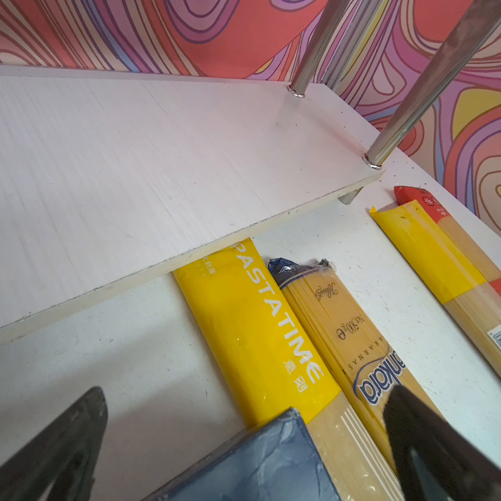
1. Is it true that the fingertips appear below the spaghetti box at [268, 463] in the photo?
no
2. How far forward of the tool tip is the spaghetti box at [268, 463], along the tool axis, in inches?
~0.4 inches
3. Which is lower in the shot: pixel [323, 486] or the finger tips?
pixel [323, 486]
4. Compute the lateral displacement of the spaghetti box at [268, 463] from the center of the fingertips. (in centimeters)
1.1 centimeters to the right
